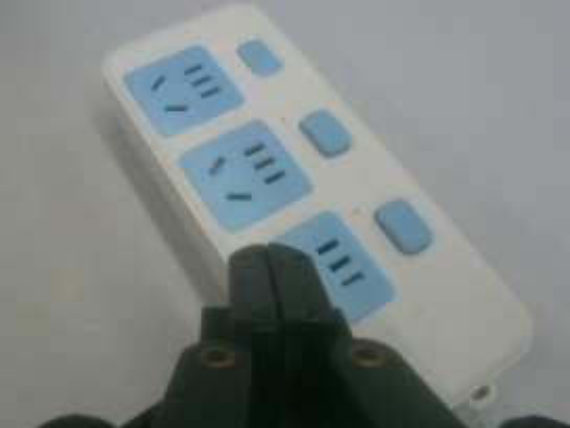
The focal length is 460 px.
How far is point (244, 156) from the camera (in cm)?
15.4
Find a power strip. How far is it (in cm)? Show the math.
Position in the image: (307, 179)
Opposite edges: (149, 38), (462, 399)
Apparent size = sqrt((462 - 149)**2 + (399 - 38)**2) = 478 px
Real size ~ 16.3 cm
Distance from the camera = focal length * real size / apparent size = 460 * 16.3 / 478 = 15.7 cm
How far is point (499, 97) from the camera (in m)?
0.208
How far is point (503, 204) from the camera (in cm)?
18.6
